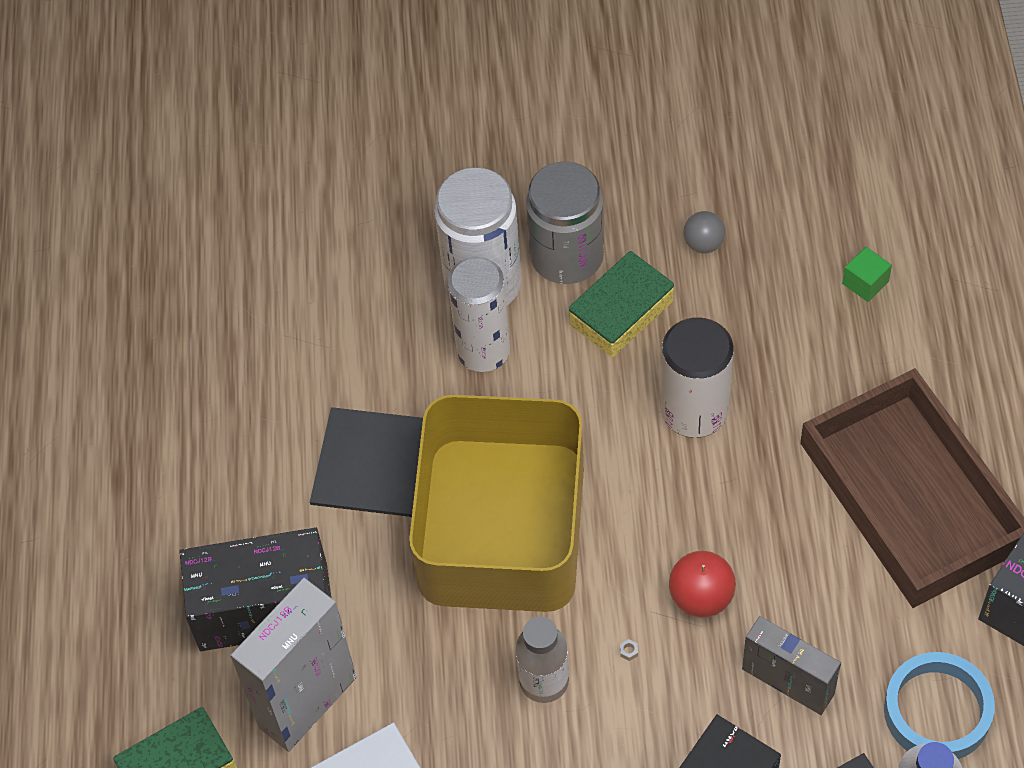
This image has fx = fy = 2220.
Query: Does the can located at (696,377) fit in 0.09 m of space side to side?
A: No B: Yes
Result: B
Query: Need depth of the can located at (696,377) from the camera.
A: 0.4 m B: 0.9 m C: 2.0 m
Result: C
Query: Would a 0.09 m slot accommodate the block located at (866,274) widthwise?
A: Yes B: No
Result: A
